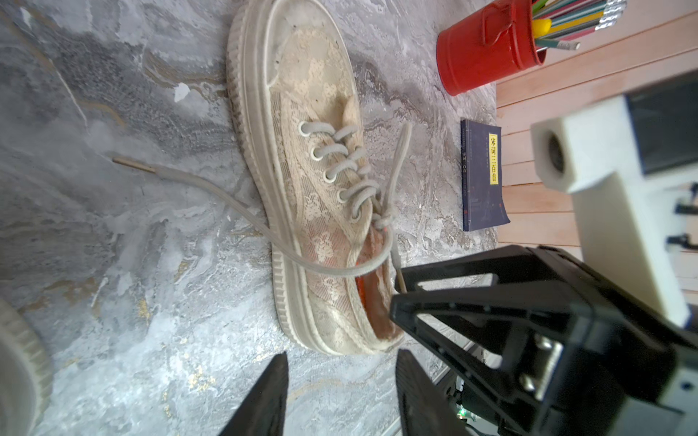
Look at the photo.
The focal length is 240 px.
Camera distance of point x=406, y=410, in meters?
0.082m
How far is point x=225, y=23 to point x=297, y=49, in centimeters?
6.1cm
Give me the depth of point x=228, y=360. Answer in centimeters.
17.3cm
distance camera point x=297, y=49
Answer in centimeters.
15.5cm
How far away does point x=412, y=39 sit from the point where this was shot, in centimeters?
32.0cm
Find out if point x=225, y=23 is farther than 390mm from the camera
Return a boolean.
False
